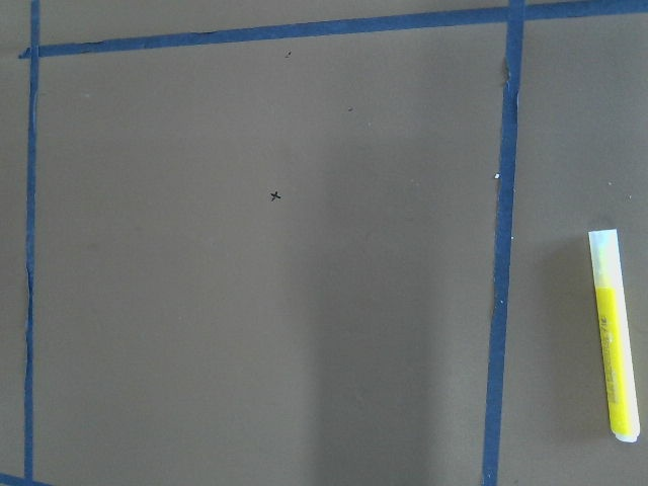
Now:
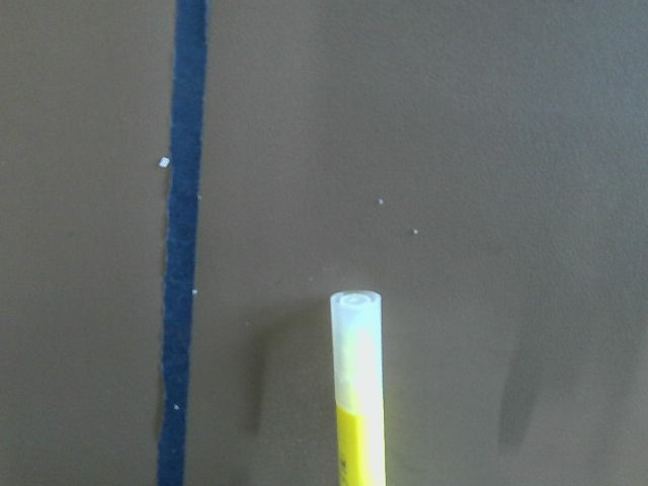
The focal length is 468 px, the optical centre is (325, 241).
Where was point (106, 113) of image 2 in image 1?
[466, 155]
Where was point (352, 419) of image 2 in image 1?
[608, 291]
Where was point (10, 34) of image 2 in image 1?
[422, 126]
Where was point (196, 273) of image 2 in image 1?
[511, 227]
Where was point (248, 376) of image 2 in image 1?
[541, 280]
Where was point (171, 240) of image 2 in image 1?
[498, 211]
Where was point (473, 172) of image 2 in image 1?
out of view
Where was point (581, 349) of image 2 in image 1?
out of view
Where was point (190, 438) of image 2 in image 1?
[508, 319]
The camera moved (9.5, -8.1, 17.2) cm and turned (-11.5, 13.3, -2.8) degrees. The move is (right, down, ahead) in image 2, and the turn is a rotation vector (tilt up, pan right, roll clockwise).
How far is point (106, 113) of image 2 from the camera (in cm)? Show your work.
In image 1: (466, 155)
Lens distortion: small
With the camera's turn undone = (466, 155) rotated by (11.5, -13.3, 2.8) degrees = (364, 63)
Disparity in x = 364 - 106 = 258 px
Pixels from centre = 364 - 325 = 39 px
Depth = (focal length * move right - pixels from centre * move ahead) / disparity = (468 * 9.5 - 39 * 17.2) / 258 = (4446 - 670.8) / 258 = 3775.2 / 258 = 14.6 cm
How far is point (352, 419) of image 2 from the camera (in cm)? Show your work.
In image 1: (608, 291)
Lens distortion: small
With the camera's turn undone = (608, 291) rotated by (11.5, -13.3, 2.8) degrees = (475, 206)
Disparity in y = 206 - 419 = -213 px
Pixels from centre = 206 - 241 = -35 px
Depth = (focal length * move down - pixels from centre * move ahead) / disparity = (468 * (-8.1) - (-35) * 17.2) / (-213) = (-3790.8 - (-602)) / (-213) = -3188.8 / (-213) = 15.0 cm
